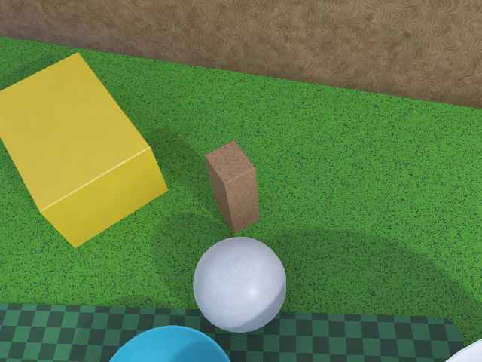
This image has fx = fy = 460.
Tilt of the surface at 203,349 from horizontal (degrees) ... 60
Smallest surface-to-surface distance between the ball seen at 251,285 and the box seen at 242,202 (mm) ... 23
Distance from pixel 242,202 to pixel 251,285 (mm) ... 76
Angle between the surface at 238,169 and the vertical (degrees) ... 90
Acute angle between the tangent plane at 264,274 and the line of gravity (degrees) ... 54
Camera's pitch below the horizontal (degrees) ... 58
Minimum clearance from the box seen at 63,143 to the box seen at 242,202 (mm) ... 49
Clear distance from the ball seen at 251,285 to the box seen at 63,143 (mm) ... 88
